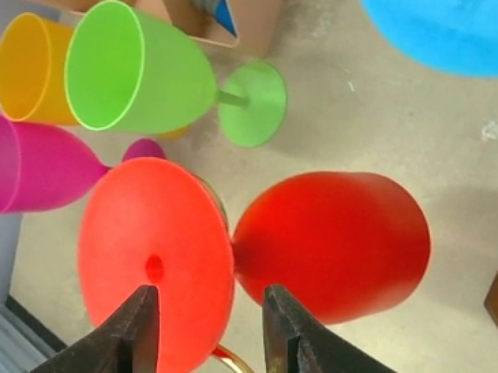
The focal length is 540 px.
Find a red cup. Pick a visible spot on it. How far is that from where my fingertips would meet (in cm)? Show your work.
Where the fingertips would meet: pixel (209, 295), depth ≈ 15.0 cm
Red cup: pixel (336, 237), depth ≈ 22.0 cm
Ahead = object depth - fingertip depth = 22.0 - 15.0 = 7.0 cm
Right of the fingertips ≈ 5.1 cm
Down from the fingertips ≈ -1.6 cm
Straight-line distance = sqrt(ahead^2 + right^2 + down^2) = sqrt(7.0^2 + 5.1^2 + (-1.6)^2) = 8.8 cm
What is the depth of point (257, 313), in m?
0.481
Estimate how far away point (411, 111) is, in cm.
38.5
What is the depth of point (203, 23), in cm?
49.8
